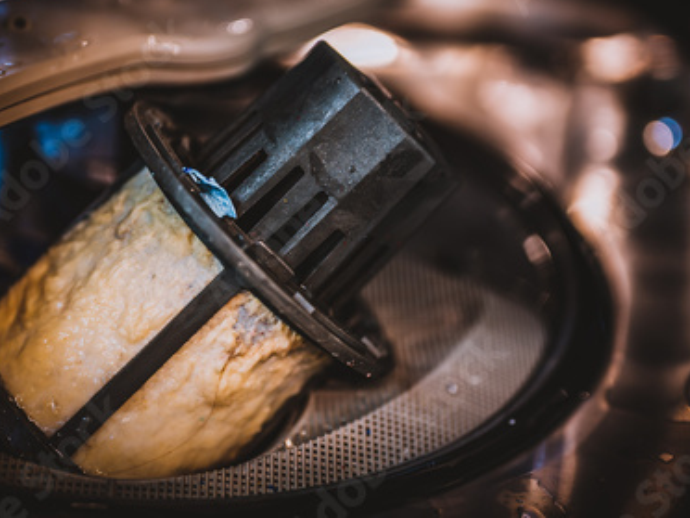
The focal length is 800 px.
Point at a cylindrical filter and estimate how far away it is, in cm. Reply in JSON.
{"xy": [216, 275], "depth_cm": 18.0}
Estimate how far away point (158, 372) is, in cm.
18.6
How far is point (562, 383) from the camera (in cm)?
22.6
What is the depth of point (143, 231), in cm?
18.9
